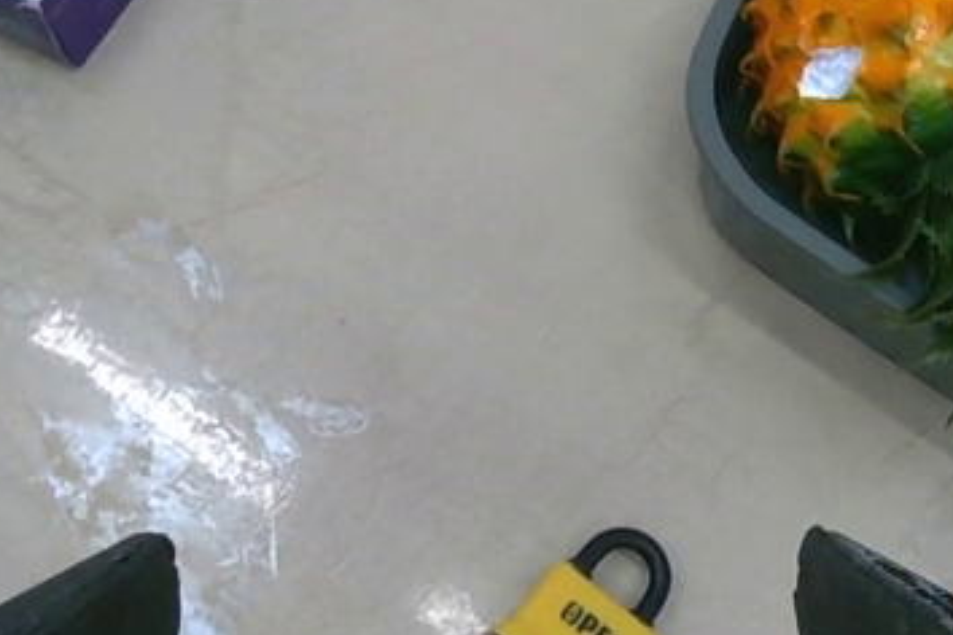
Input: How much reach is still needed along the approach axis to get level with the yellow padlock?
A: 84 millimeters B: 49 millimeters
Output: A
Input: Right or left: which way to slide the gripper toward the yellow padlock?
A: right B: left
Output: A
